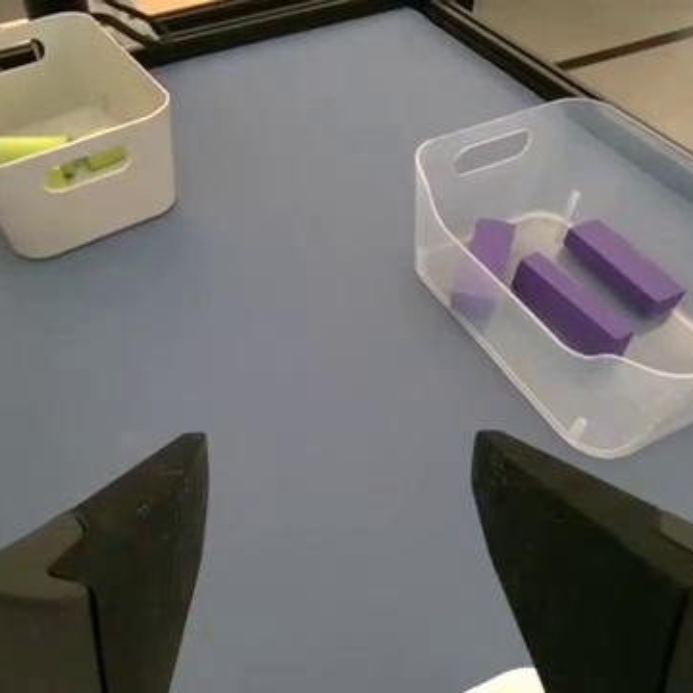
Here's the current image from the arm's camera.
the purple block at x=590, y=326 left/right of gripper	right
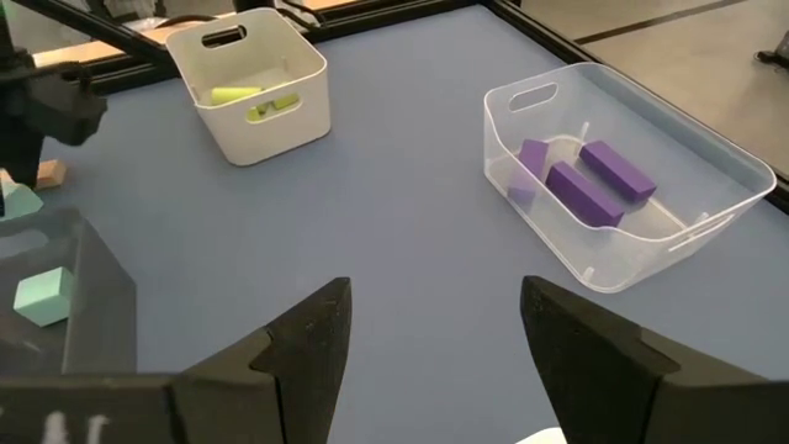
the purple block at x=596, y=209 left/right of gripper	right
